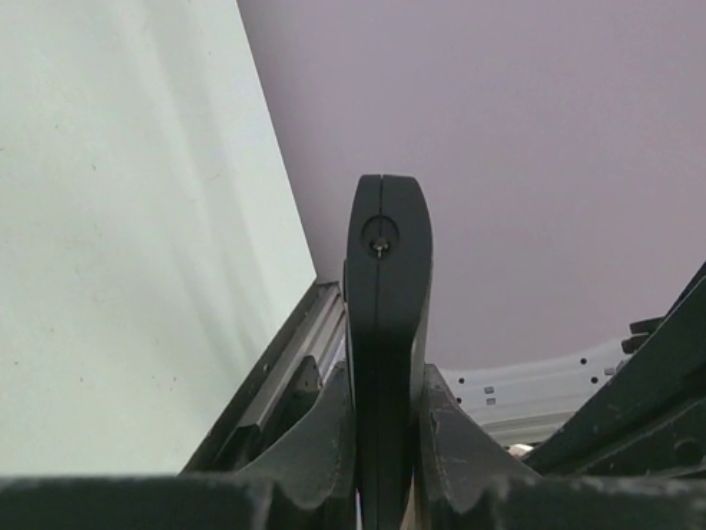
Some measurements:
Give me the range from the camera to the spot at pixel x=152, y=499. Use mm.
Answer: 37 millimetres
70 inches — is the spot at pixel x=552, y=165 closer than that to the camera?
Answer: yep
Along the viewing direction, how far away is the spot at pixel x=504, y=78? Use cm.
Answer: 72 centimetres
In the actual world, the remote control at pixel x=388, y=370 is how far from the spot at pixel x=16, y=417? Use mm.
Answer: 262 millimetres
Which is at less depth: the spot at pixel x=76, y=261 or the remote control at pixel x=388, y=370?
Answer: the remote control at pixel x=388, y=370
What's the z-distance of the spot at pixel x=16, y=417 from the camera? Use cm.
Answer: 28 centimetres
